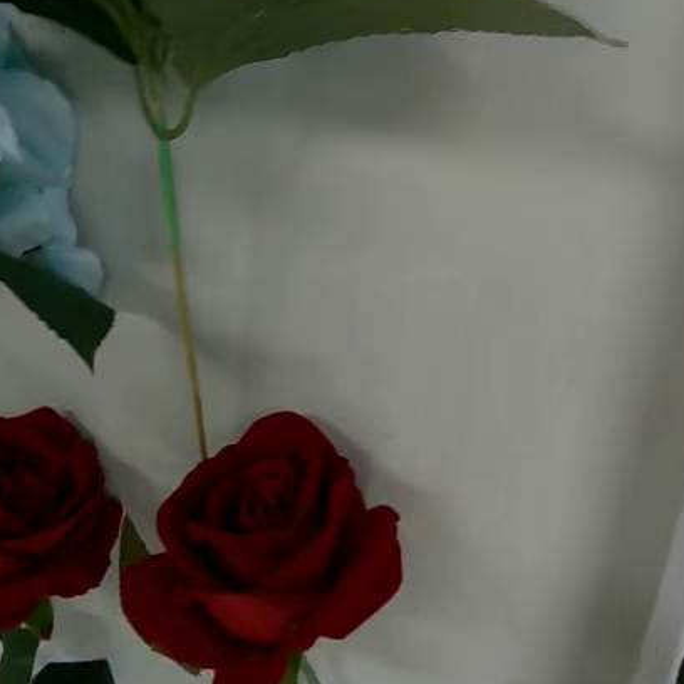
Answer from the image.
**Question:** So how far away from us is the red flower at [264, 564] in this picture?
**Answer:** 21.2cm

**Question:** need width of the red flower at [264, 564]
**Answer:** 8.6cm

